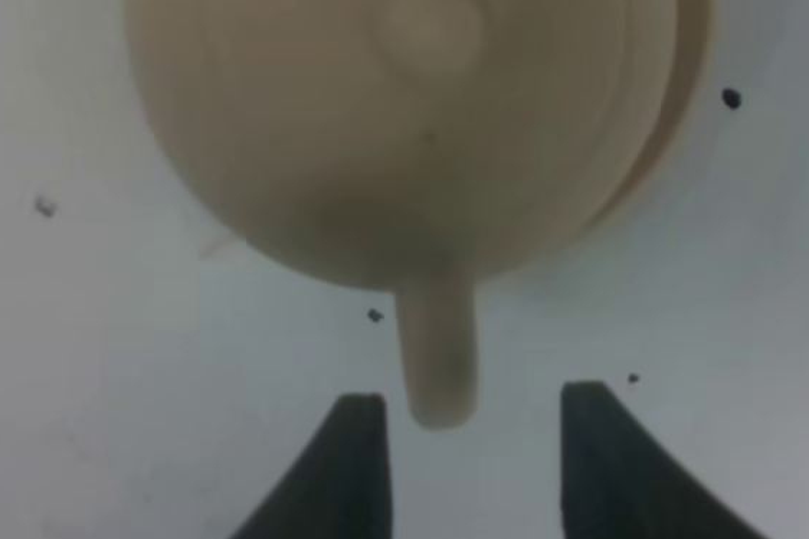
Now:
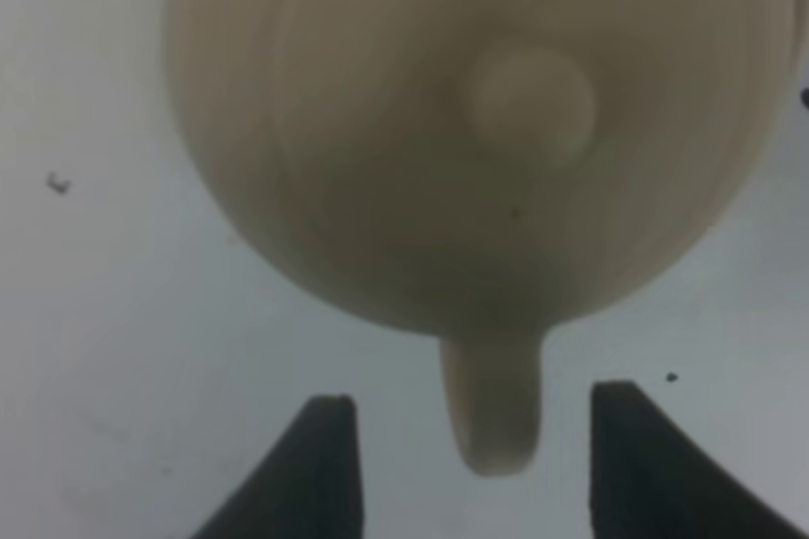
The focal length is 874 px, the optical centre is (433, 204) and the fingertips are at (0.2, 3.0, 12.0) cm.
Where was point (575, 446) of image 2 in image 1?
[550, 453]
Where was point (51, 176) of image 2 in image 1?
[38, 199]
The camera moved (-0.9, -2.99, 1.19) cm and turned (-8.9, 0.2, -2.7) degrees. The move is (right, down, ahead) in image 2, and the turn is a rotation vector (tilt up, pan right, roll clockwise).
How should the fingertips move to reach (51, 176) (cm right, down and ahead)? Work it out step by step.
Same point in image 1: (38, 199)
Lens distortion: small
Without the rotation = (38, 199) rotated by (8.9, -0.2, 2.7) degrees = (32, 43)
Disparity in y = 43 − 176 = -133 px
Pixels from centre = 43 − 204 = -161 px
Depth = (focal length × move down − pixels from centre × move ahead) ÷ disparity = (874 × (-2.99) − (-161) × 1.19) ÷ (-133) = (-2613.26 − (-191.59)) ÷ (-133) = -2421.67 ÷ (-133) = 18.2 cm
Right of the camera = (x − centre x) × depth ÷ focal length = (51 − 433) × 18.2 ÷ 874 = -8.0 cm
Down from the camera = (y − centre y) × depth ÷ focal length = (176 − 204) × 18.2 ÷ 874 = -0.6 cm
From the fingertips = (right, down, depth) − fingertips = (-8.0, -0.6, 18.2) − (0.2, 3.0, 12.0) = (-8.2, -3.6, 6.2) cm
Between the fingers? no
